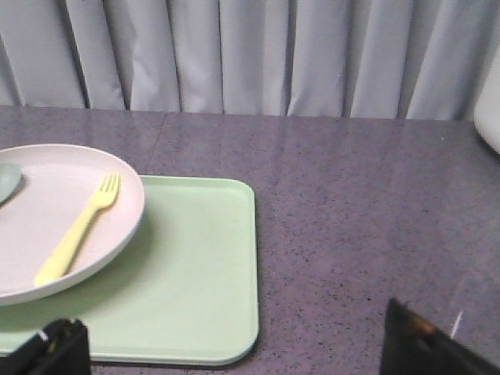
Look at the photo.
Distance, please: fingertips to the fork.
~397 millimeters
